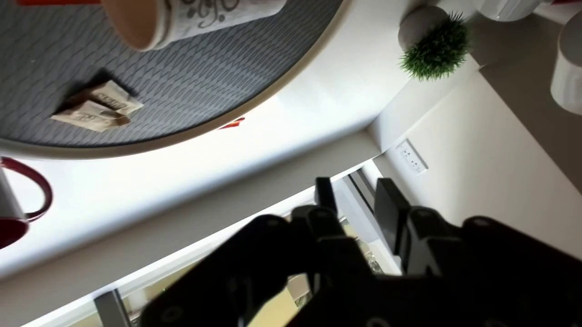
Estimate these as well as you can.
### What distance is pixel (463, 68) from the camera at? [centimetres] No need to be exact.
78 cm

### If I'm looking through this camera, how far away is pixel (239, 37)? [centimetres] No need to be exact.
38 cm

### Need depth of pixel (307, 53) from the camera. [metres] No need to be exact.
0.47 m

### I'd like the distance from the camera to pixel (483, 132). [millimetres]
802 mm

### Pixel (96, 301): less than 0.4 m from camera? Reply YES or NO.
NO

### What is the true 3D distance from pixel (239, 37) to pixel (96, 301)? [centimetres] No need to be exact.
76 cm

